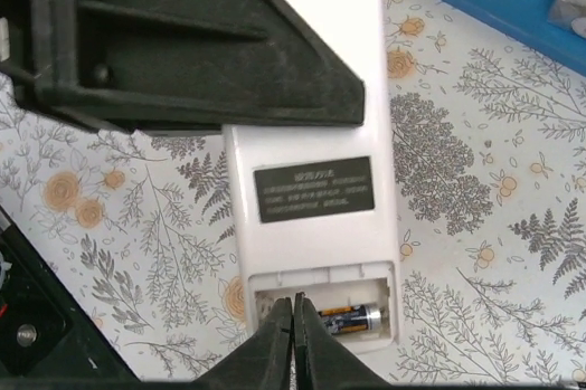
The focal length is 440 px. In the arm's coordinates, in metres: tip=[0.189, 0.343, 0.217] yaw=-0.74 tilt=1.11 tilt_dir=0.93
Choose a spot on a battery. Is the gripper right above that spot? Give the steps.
Battery: at (362, 317)
Where the gripper would land: (348, 335)
Error right in the picture ≈ 0.023 m
Error up in the picture ≈ -0.003 m
Picture right, in the arm's axes = (cos(yaw), sin(yaw)) = (cos(-0.74), sin(-0.74)) = (0.738, -0.674)
Picture up, in the arm's axes = (-sin(yaw), cos(yaw)) = (0.674, 0.738)
Move = error right * picture right + error up * picture up = 0.023 * (0.738, -0.674) + (-0.003) * (0.674, 0.738) = (0.015, -0.018) m
New position = tip + move = (0.189, 0.343) + (0.015, -0.018) = (0.204, 0.325) m
Distance to move = sqrt(0.015^2 + (-0.018)^2) = 0.023 m
Lined up (within 0.02 m)? 0.023 >= 0.02, so no
